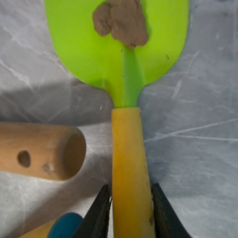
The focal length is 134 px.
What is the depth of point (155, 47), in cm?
7.7
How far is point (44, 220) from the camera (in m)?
0.104
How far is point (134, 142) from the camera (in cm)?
7.3
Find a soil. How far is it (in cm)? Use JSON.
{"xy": [120, 20], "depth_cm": 7.1}
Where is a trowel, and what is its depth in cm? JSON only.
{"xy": [116, 61], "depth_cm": 7.5}
